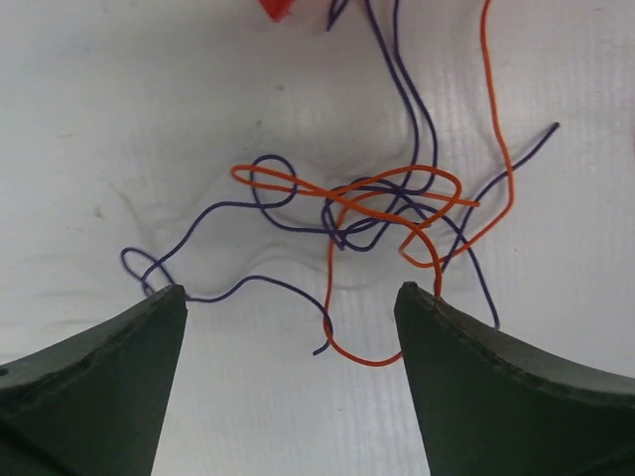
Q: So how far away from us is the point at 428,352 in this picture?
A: 11.6 cm
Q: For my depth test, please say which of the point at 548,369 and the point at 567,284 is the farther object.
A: The point at 567,284
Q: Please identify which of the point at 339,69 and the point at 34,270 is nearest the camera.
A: The point at 339,69
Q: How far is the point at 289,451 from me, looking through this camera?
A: 22.3 cm
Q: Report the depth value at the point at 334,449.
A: 22.1 cm
